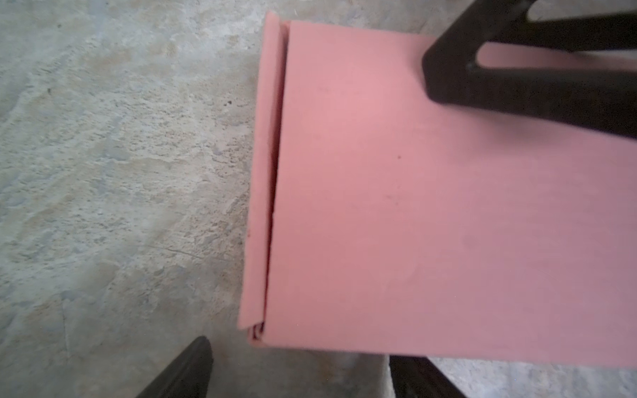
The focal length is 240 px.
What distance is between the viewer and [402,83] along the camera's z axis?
9.1 cm

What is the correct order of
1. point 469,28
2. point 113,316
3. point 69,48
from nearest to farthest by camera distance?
point 469,28
point 113,316
point 69,48

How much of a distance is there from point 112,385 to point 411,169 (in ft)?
0.452

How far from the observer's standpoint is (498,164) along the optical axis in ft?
0.282

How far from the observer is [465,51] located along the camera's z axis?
7.4cm

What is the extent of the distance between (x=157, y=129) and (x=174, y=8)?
0.072m

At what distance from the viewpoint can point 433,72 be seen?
85 millimetres

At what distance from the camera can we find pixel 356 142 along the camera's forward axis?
0.084 m

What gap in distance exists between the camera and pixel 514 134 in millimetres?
89

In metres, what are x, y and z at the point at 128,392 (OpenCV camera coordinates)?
(-0.076, 0.072, 0.085)

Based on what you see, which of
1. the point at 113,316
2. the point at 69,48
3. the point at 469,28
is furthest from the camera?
the point at 69,48

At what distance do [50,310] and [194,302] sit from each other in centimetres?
6.0

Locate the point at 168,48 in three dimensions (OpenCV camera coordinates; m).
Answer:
(-0.083, -0.077, 0.128)

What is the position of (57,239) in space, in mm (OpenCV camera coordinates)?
(-118, 17, 96)

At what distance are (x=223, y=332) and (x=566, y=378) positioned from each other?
5.96 inches

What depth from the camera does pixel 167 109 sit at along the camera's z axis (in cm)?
11.9

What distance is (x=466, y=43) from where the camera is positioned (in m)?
0.073

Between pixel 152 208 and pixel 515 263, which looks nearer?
pixel 515 263

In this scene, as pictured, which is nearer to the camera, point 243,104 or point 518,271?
point 518,271

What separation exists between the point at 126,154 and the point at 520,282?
165 mm

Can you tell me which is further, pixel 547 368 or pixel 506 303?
pixel 547 368

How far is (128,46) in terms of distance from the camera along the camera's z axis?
0.126 metres

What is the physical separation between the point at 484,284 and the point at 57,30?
0.745 feet
